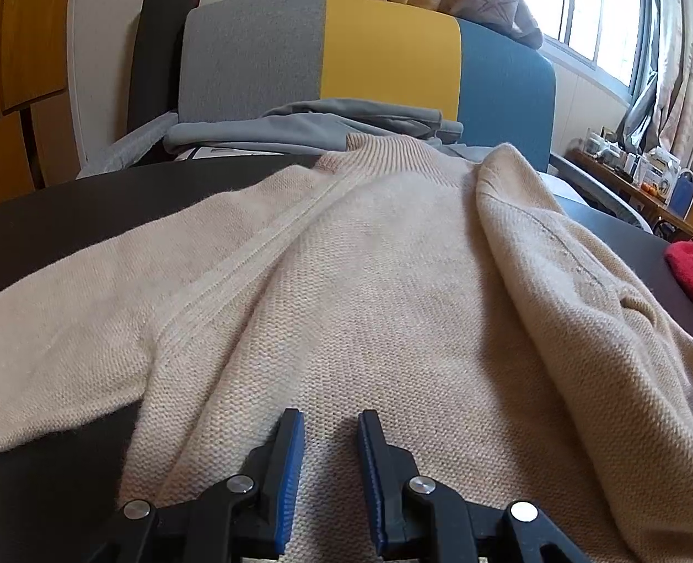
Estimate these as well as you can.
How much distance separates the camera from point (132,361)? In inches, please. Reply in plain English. Point (132,361) sits 5.3 in from the camera.
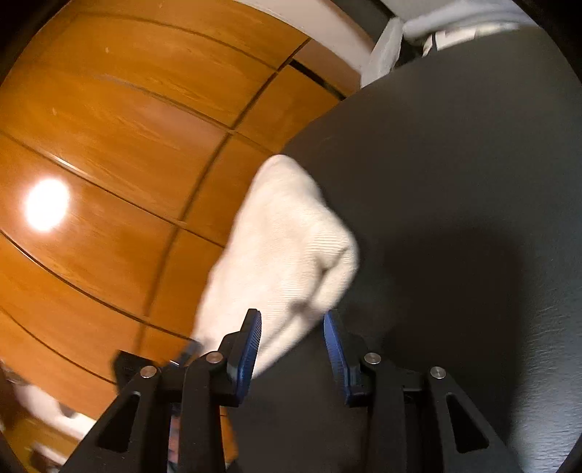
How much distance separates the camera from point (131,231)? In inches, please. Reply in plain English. Point (131,231) sits 22.6 in from the camera.
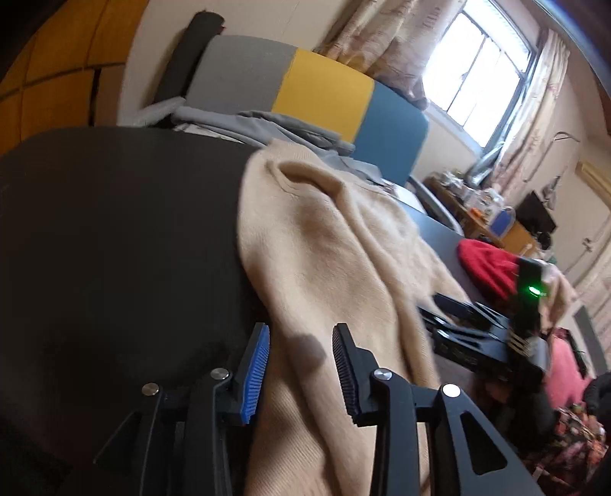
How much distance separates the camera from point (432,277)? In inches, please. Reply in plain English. Point (432,277) sits 11.6 in from the camera.
